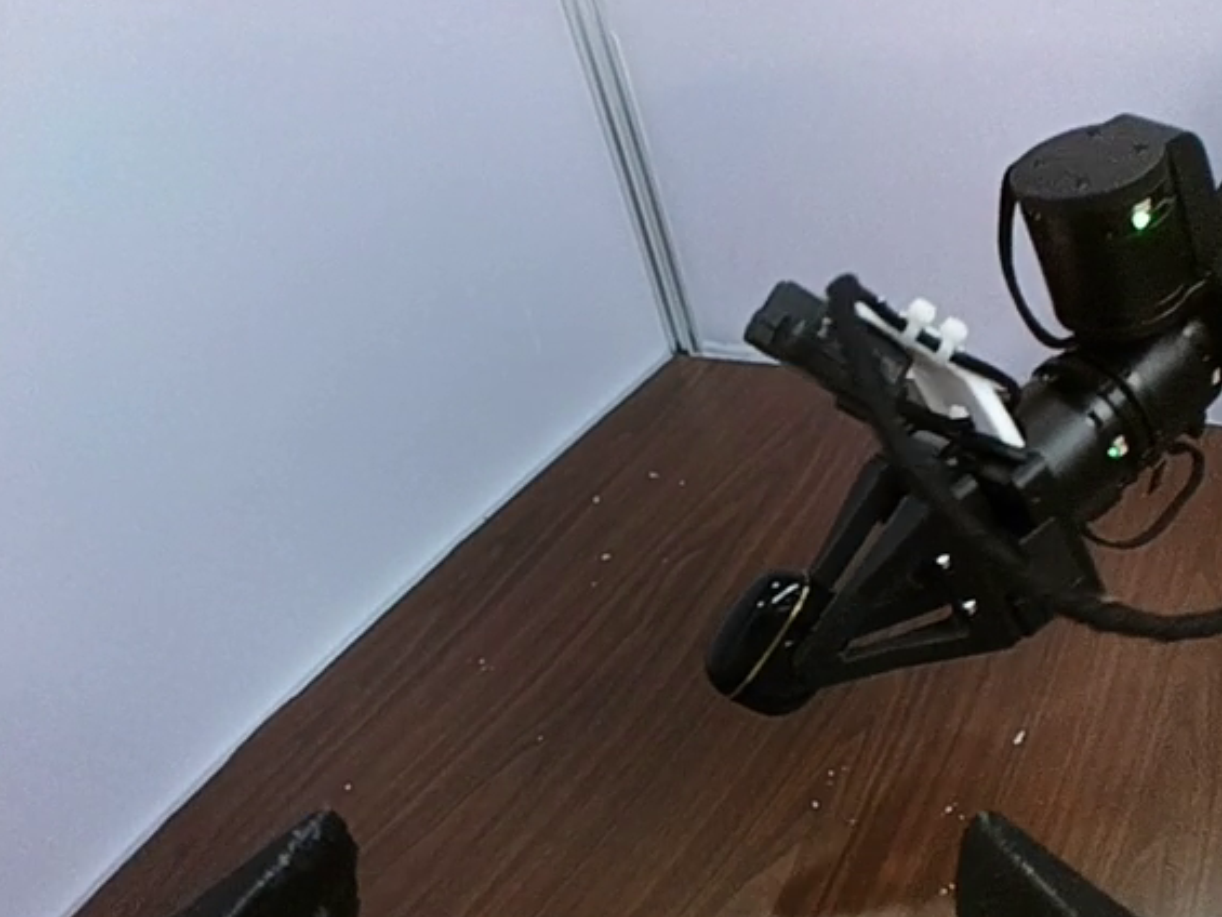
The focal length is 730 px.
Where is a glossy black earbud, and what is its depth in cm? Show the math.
Location: (751, 671)
Edges: (756, 711), (772, 573)
Size in the image = sqrt((772 - 756)**2 + (711 - 573)**2) = 139 px
Actual size ~ 5.1 cm
Depth = focal length * actual size / size in the image = 730 * 5.1 / 139 = 26.8 cm
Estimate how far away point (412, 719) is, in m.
0.515
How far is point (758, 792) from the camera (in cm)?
39.4
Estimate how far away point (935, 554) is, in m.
0.225
